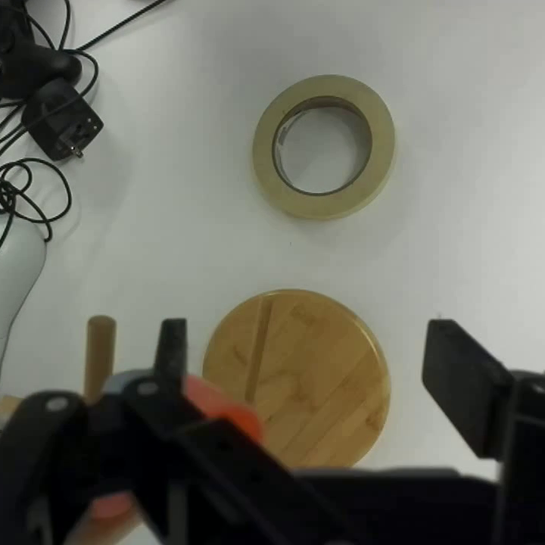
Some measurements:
After the wrist spins the camera 180 degrees about its viewing axis, where does the black plug at (63, 131) appear, left or right?
right
With the photo rotated by two full turns, is the tape roll at (322, 91) to the left or right of the black plug at (63, 131)?
right
